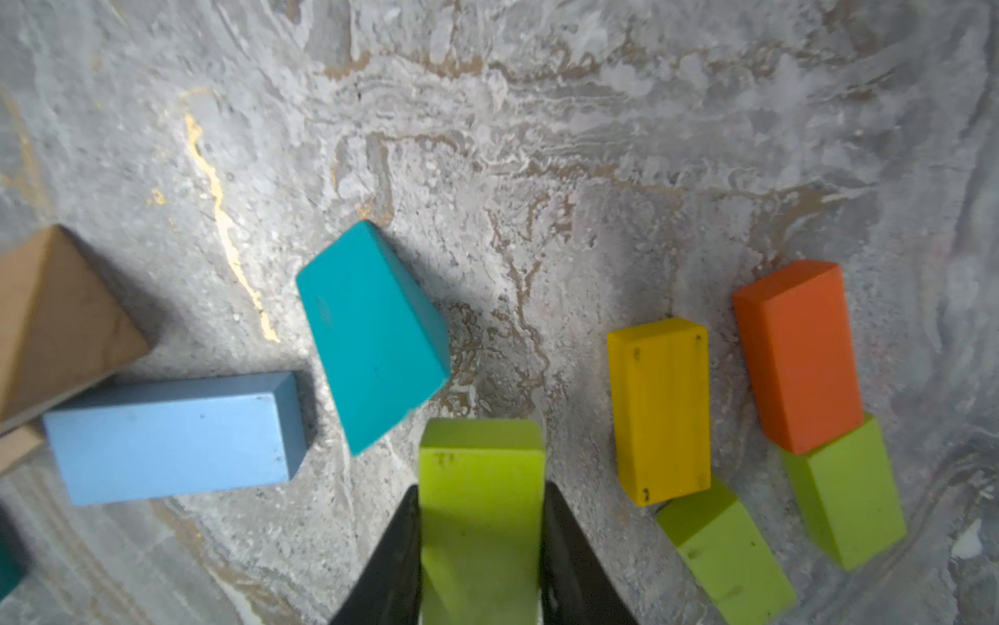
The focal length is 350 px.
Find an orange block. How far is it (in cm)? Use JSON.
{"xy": [792, 315], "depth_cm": 11.7}
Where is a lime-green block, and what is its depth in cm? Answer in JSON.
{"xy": [480, 457], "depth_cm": 7.8}
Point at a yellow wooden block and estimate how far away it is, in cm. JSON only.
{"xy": [657, 354], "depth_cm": 11.5}
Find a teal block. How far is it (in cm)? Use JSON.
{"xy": [380, 328], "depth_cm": 8.9}
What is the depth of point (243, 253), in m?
0.104
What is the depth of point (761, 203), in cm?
12.6
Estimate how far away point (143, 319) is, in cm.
10.4
